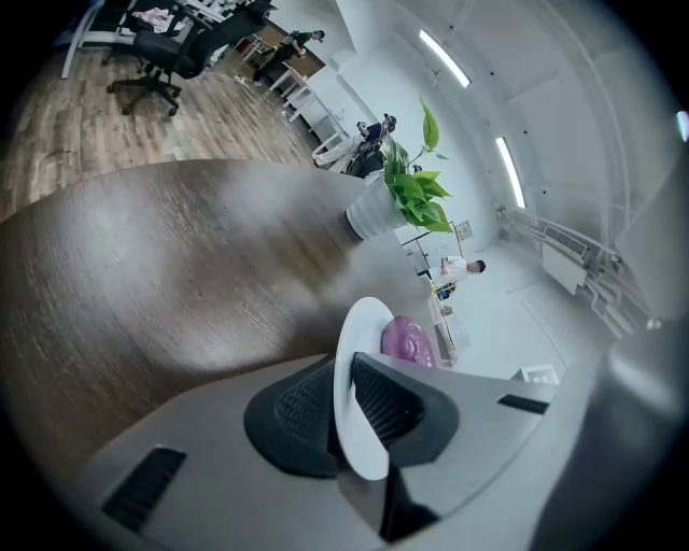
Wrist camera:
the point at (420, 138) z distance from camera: 2.74m
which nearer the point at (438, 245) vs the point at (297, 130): the point at (297, 130)
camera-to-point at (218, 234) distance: 0.09m
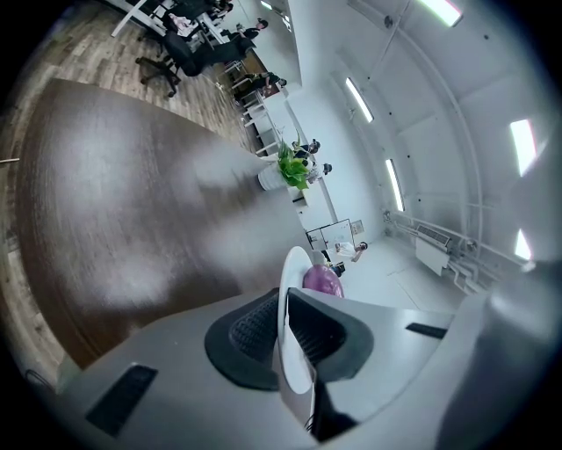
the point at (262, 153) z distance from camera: 3.36m
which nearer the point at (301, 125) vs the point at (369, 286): the point at (369, 286)
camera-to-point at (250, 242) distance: 0.31m
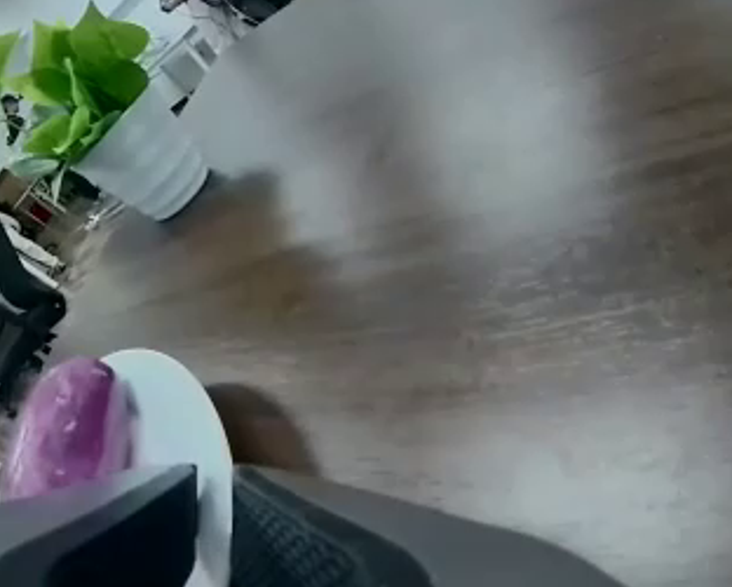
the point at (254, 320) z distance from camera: 0.18m
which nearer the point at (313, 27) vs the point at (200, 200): the point at (200, 200)
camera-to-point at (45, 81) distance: 0.18m
